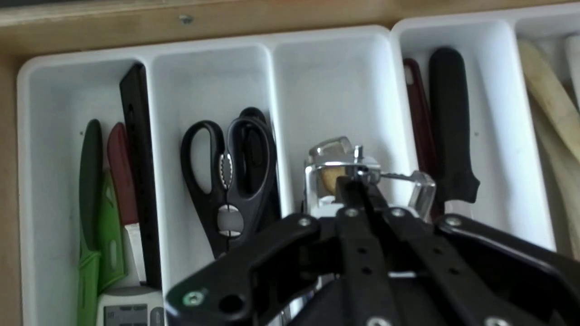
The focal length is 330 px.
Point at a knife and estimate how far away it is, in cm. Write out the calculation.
Location: (458, 182)
Endpoints: (433, 135), (469, 131)
Size in the image = √((469 − 433)² + (135 − 131)²) = 36 px
True size ≈ 2.8 cm
Distance = focal length × true size / size in the image = 330 × 2.8 / 36 = 25.7 cm
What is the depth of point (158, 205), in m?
0.240
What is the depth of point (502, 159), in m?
0.277
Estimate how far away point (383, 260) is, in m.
0.093
